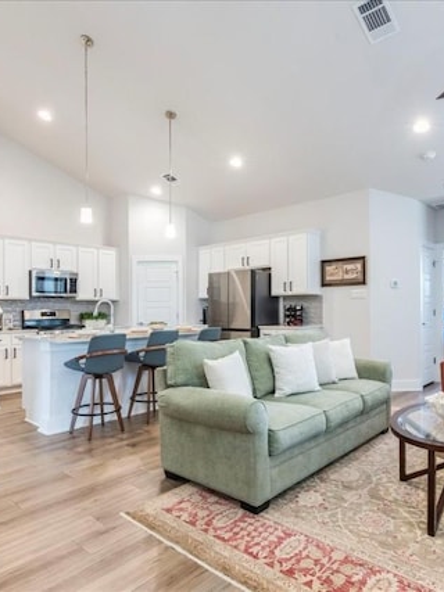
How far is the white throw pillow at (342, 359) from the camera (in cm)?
389.6
